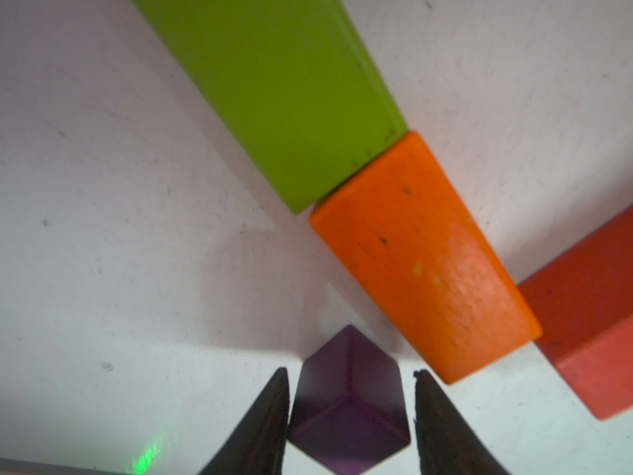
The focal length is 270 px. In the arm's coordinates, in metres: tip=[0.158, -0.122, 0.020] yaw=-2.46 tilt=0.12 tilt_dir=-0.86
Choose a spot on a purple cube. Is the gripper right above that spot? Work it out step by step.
Purple cube: pixel (349, 411)
Going straight down, the gripper lands at: (348, 383)
Gap right in the picture ≈ 0.001 m
Gap up in the picture ≈ 0.006 m, after correcting for the viewing angle (in raw pixels, the point is below the landing spot)
Picture right, in the arm's axes = (cos(yaw), sin(yaw)) = (cos(-2.46), sin(-2.46)) = (-0.777, -0.630)
Picture up, in the arm's axes = (-sin(yaw), cos(yaw)) = (0.630, -0.777)
Move = gap right * picture right + gap up * picture up = 0.001 * (-0.777, -0.630) + 0.006 * (0.630, -0.777) = (0.003, -0.005) m
New position = tip + move = (0.158, -0.122) + (0.003, -0.005) = (0.161, -0.127) m
Distance to move = sqrt(0.003^2 + (-0.005)^2) = 0.006 m
Lined up (within 0.02 m)? 0.006 < 0.02, so yes
